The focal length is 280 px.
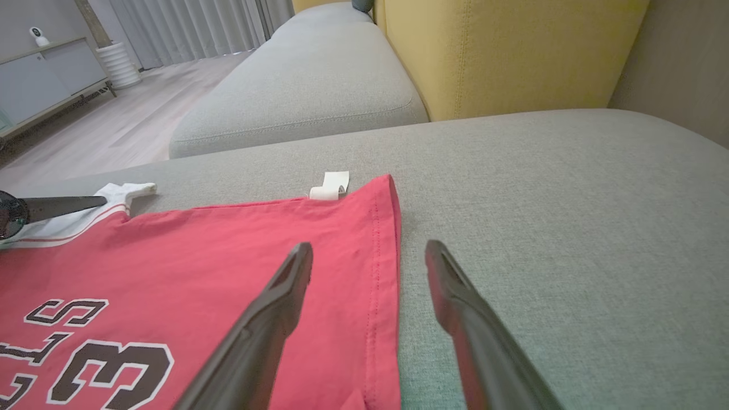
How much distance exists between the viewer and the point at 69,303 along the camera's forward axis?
20.8cm

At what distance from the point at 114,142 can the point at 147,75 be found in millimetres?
2059

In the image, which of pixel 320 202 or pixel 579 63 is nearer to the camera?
pixel 320 202

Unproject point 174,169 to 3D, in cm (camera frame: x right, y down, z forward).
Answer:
(-25.9, -7.9, 37.6)

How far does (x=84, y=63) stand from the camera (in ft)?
7.00

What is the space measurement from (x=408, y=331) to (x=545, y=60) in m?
0.49

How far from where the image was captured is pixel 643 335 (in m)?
0.15

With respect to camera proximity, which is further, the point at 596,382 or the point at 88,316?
the point at 88,316

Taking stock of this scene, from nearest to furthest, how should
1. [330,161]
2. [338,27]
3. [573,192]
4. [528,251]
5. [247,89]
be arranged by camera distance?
1. [528,251]
2. [573,192]
3. [330,161]
4. [247,89]
5. [338,27]

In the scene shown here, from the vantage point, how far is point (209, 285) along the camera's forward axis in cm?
20.3

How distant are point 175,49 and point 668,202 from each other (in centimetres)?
434.5

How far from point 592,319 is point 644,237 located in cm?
9.1

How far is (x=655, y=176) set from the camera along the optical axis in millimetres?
244

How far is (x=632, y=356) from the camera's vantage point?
0.473 ft

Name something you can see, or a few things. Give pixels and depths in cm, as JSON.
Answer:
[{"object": "yellow backrest", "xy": [500, 51], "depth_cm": 42.4}]

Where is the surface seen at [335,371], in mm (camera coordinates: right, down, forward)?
(-16, 79, 154)

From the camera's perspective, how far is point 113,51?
97.13 inches

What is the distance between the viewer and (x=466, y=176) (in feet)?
0.87
